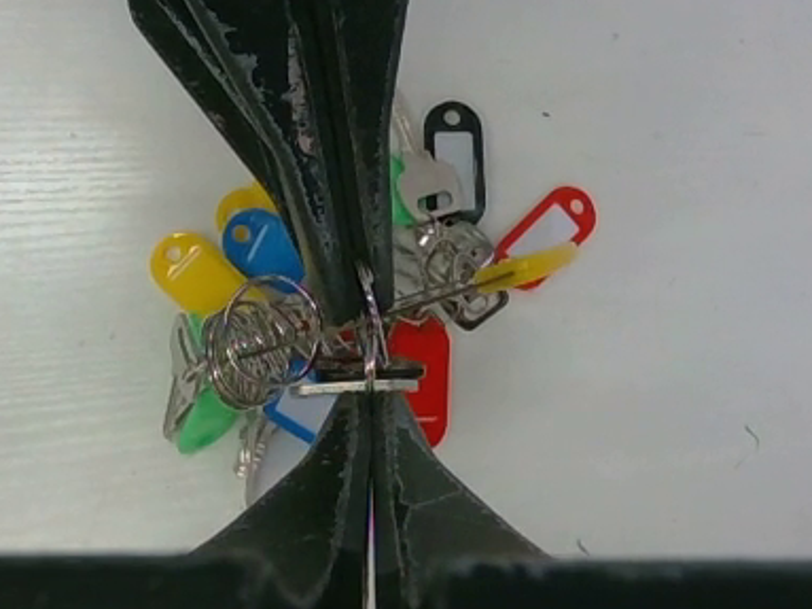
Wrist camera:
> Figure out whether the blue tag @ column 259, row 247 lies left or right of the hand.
left
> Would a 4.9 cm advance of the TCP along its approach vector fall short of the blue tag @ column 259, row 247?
Yes
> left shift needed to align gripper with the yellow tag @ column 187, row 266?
Yes
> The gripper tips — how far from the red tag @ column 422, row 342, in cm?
14.6
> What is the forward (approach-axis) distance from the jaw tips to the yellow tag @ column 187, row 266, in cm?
10.6
